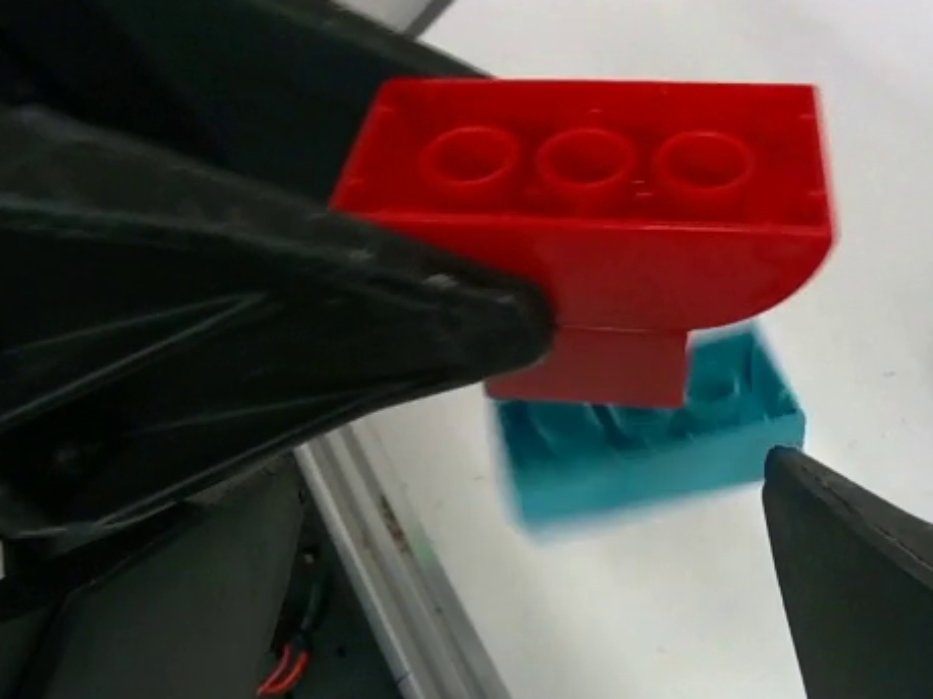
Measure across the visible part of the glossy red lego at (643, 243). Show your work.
Physical size ~ 5.0 cm
Endpoints: (425, 240), (827, 247)
Apparent size = sqrt((827 - 425)**2 + (247 - 240)**2) = 402 px
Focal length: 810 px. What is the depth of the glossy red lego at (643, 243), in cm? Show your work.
Distance = focal length * physical size / apparent size = 810 * 5.0 / 402 = 10.1 cm
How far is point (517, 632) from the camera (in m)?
0.361
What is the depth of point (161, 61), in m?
0.123
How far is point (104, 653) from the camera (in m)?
0.085
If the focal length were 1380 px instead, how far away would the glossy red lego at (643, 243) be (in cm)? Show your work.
Distance = focal length * physical size / apparent size = 1380 * 5.0 / 402 = 17.2 cm
